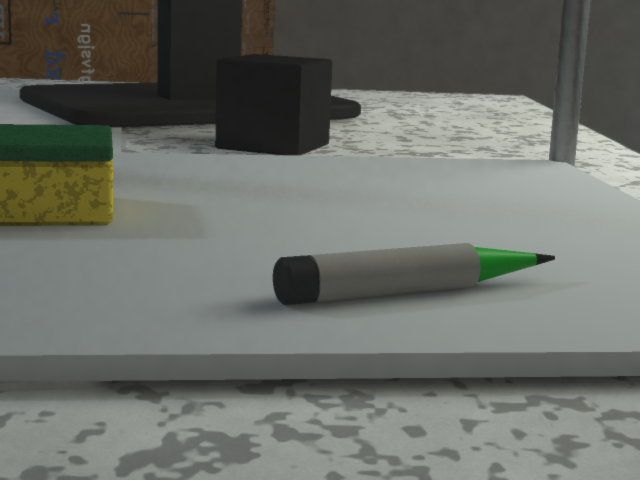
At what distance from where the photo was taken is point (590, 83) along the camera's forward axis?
3.88 metres

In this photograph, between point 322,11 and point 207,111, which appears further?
point 322,11

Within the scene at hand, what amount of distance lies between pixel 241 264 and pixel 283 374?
0.09 m

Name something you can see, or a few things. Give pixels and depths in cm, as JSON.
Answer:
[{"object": "monitor", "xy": [178, 75], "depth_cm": 78.8}, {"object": "marker", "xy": [393, 271], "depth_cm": 33.9}]

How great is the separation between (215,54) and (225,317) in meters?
0.51

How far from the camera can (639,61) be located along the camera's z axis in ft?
12.39

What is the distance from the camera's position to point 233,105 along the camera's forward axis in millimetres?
656

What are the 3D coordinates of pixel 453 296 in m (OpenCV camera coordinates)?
(0.042, 0.018, 0.349)

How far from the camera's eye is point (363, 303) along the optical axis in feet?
1.11

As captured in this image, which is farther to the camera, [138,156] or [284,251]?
[138,156]

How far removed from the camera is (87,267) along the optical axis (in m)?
0.36

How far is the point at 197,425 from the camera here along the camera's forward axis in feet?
0.88

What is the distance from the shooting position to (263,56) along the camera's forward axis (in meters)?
0.68

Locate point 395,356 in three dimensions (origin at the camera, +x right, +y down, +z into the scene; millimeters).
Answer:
(20, 31, 295)

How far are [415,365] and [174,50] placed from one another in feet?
1.74

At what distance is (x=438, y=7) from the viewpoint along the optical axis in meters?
4.15

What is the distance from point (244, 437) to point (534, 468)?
0.221 feet

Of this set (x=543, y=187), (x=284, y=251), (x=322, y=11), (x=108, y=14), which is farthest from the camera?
(x=322, y=11)
